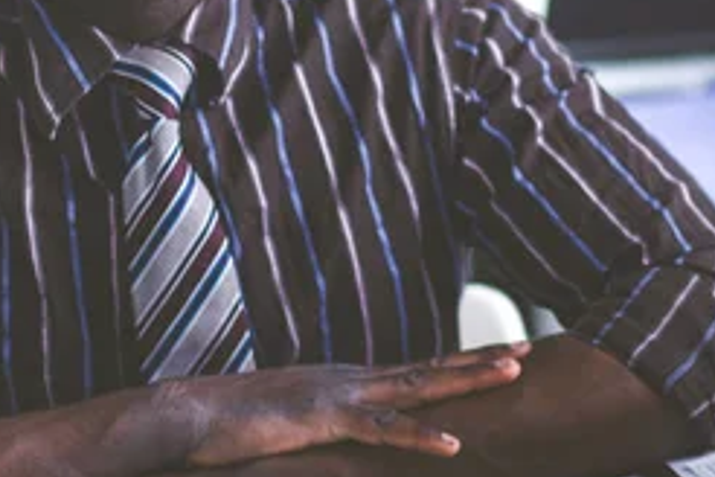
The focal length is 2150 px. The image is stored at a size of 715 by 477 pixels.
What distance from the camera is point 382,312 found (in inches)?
67.6

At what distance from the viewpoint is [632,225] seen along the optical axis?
1.61m

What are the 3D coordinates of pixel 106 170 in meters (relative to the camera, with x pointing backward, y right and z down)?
(-1.64, -0.19, -0.05)

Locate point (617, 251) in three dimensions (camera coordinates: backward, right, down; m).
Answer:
(-1.62, 0.19, 0.01)

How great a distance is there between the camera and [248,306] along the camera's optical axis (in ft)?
5.48

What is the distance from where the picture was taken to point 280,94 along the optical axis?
1.70 m

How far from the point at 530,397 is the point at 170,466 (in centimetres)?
24

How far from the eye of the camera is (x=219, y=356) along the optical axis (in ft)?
5.39

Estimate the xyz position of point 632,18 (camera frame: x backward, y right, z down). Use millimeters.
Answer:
(-3185, 407, -325)

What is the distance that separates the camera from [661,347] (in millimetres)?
1476

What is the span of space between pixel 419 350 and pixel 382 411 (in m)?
0.32

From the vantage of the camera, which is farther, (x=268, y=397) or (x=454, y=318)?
(x=454, y=318)

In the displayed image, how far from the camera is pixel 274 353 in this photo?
1.68m

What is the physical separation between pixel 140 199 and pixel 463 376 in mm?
318

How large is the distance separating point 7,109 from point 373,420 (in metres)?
0.43

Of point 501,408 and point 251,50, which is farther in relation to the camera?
point 251,50

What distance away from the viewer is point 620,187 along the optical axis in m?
1.62

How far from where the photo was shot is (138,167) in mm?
1629

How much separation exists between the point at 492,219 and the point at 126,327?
0.99ft

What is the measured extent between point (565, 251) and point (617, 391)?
224mm
